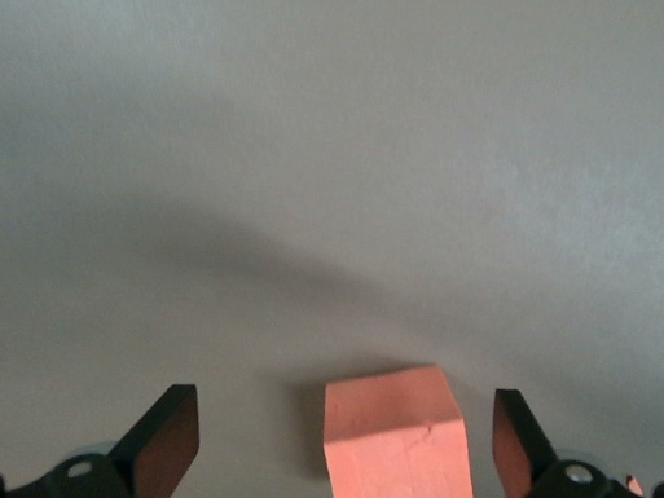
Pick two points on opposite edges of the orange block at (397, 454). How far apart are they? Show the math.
True size ≈ 6.1 cm
Endpoints: (327, 463), (467, 446)
Size in the image = sqrt((467 - 327)^2 + (463 - 446)^2) = 141 px
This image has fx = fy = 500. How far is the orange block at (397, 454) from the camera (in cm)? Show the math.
Depth = focal length * true size / size in the image = 500 * 6.1 / 141 = 21.6 cm
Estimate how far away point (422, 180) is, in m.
0.256
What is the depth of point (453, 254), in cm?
26.2
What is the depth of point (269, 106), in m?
0.246
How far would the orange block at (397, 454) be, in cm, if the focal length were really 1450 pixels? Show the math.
Depth = focal length * true size / size in the image = 1450 * 6.1 / 141 = 62.7 cm
